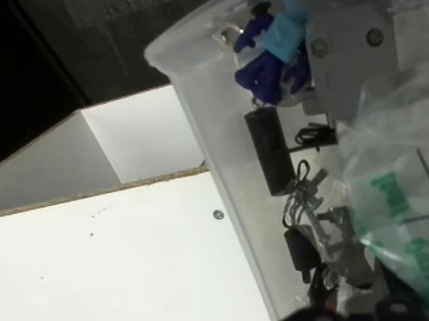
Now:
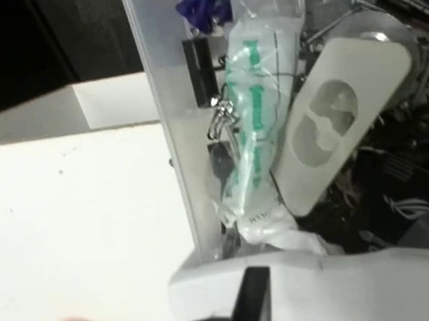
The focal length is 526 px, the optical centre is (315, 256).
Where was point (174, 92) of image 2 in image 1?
[247, 189]
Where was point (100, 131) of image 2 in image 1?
[134, 186]
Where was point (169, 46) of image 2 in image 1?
[235, 132]
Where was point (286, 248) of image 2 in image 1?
out of view
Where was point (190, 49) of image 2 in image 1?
[256, 127]
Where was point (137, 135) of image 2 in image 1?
[178, 188]
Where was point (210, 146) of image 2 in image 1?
[286, 233]
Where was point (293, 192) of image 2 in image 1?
hidden
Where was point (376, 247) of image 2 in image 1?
out of view
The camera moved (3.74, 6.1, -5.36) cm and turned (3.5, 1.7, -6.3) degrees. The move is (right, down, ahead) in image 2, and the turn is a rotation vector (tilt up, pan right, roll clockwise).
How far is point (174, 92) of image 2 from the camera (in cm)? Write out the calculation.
Match in image 1: (247, 189)
Lens distortion: small
Without the rotation = (247, 189) rotated by (-3.5, -1.7, 6.3) degrees = (238, 213)
Parallax in y = 213 - 92 = 121 px
Pixels from centre = 213 - 256 = -43 px
Depth = (focal length * move down - pixels from centre * move ahead) / parallax = (526 * 6.1 - (-43) * (-5.36)) / 121 = (3208.6 - 230.48) / 121 = 2978.12 / 121 = 24.6 cm
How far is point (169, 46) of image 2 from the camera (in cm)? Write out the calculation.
Match in image 1: (235, 132)
Lens distortion: small
Without the rotation = (235, 132) rotated by (-3.5, -1.7, 6.3) degrees = (232, 156)
Parallax in y = 156 - 46 = 110 px
Pixels from centre = 156 - 256 = -100 px
Depth = (focal length * move down - pixels from centre * move ahead) / parallax = (526 * 6.1 - (-100) * (-5.36)) / 110 = (3208.6 - 536) / 110 = 2672.6 / 110 = 24.3 cm
